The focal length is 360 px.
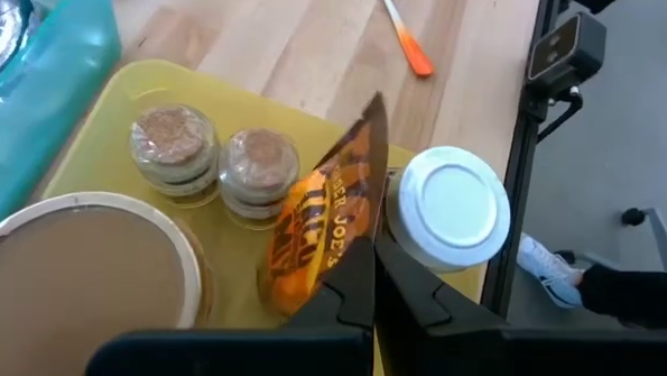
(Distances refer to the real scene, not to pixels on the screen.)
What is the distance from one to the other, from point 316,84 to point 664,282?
1.000 meters

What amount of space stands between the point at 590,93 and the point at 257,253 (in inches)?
68.61

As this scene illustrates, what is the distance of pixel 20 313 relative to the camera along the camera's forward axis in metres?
0.089

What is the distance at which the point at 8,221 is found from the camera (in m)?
0.096

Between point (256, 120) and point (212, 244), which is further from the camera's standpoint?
point (256, 120)

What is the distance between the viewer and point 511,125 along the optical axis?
285 millimetres

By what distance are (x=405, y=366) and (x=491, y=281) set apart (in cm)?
19.7

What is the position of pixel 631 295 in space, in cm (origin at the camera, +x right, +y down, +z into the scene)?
(73.4, 26.5, 87.5)

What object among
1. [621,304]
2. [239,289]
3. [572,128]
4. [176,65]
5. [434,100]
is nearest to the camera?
[239,289]

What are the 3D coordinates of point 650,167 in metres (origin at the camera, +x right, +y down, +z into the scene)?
(1.291, -0.082, 1.443)

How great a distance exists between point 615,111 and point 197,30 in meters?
1.791

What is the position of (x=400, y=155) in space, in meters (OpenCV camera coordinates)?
(0.047, -0.023, 0.254)

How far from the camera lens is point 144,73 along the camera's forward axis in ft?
0.760

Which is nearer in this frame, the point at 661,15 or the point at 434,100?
the point at 434,100

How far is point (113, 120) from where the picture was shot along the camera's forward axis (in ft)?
0.719

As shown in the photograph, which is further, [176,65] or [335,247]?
[176,65]

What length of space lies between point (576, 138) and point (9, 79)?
5.425ft

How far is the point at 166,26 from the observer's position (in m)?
0.245

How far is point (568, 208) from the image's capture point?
128.8 cm

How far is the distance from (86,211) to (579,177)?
5.207 ft

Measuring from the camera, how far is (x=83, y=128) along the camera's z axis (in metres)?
0.214

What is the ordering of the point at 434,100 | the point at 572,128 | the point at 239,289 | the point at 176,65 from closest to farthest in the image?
the point at 239,289 → the point at 176,65 → the point at 434,100 → the point at 572,128

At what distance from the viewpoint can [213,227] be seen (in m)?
0.212
